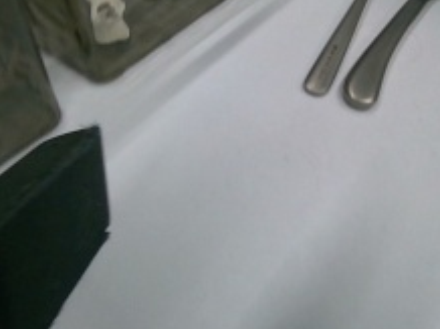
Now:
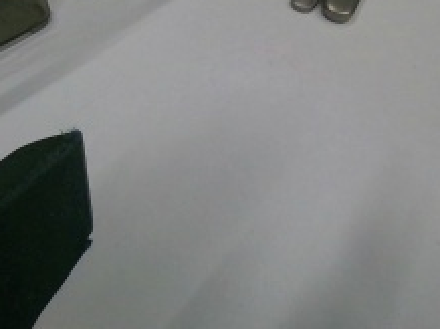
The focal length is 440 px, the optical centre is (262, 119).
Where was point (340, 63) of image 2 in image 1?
[358, 154]
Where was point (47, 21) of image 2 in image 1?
[57, 122]
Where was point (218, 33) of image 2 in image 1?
[232, 125]
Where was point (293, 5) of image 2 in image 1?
[306, 88]
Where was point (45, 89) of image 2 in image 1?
hidden
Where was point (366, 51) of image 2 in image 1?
[384, 138]
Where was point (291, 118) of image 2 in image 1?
[311, 223]
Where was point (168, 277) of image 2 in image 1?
out of view
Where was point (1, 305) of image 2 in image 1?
on the gripper
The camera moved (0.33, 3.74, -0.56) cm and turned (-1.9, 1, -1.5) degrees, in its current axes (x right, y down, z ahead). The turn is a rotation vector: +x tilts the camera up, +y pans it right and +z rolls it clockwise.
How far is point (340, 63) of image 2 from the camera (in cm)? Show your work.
Same point in image 1: (358, 154)
Lens distortion: small
Corrected for the turn = (358, 154) rotated by (1.9, -1, 1.5) degrees = (349, 142)
Shift in y = 142 - 63 = 79 px
Pixels from centre = 142 - 119 = 23 px
Depth = (focal length * move down - pixels from centre * move ahead) / shift = (440 * 3.74 - 23 * (-0.56)) / 79 = (1645.6 - (-12.88)) / 79 = 1658.48 / 79 = 21.0 cm
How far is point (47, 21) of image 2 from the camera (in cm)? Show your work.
Same point in image 1: (57, 122)
Lens distortion: small
Corrected for the turn = (57, 122) rotated by (1.9, -1, 1.5) degrees = (48, 102)
Shift in y = 102 - 21 = 81 px
Pixels from centre = 102 - 119 = -17 px
Depth = (focal length * move down - pixels from centre * move ahead) / shift = (440 * 3.74 - (-17) * (-0.56)) / 81 = (1645.6 - 9.52) / 81 = 1636.08 / 81 = 20.2 cm
